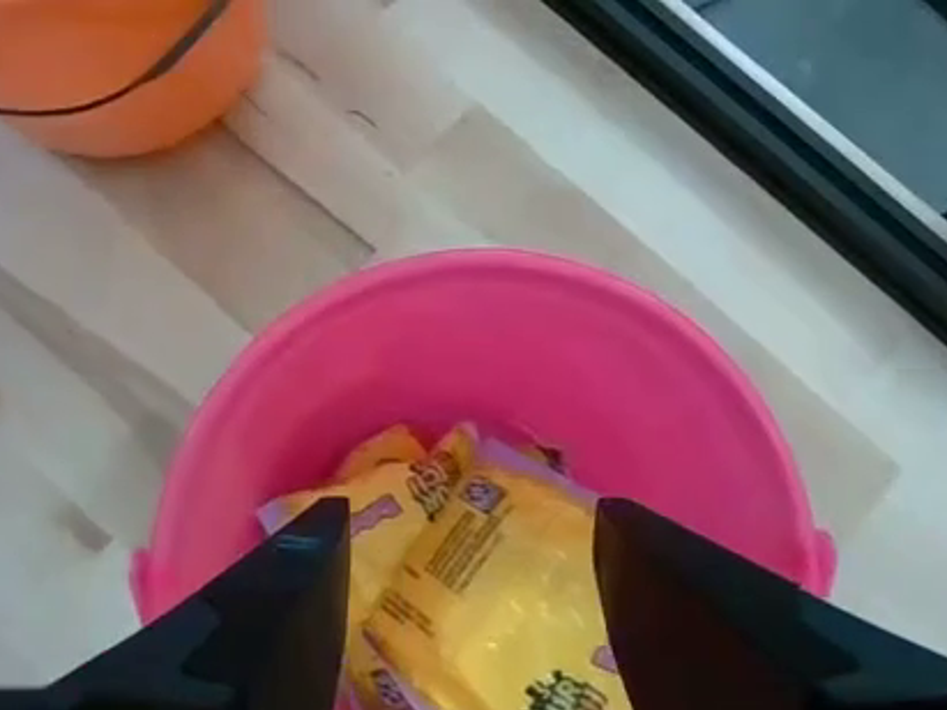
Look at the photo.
State the gripper-frame displacement from the fingertips to the orange bucket seen at (26, 54). Use cm. Just the number. Use signs: + is right and up and forward.

[-10.5, +7.3, +10.0]

In this wrist-cam shot, should you move up or down to point straight at the yellow packet seen at (487, 635)?

down

How far does the hand have to reach forward to get level with the pink bucket seen at (512, 342) (cm)? Just the number.

10.2

left or right of the gripper, the pink bucket seen at (512, 342)?

right

What's the depth to the yellow packet seen at (487, 635) (cm)? Just the number.

20.9

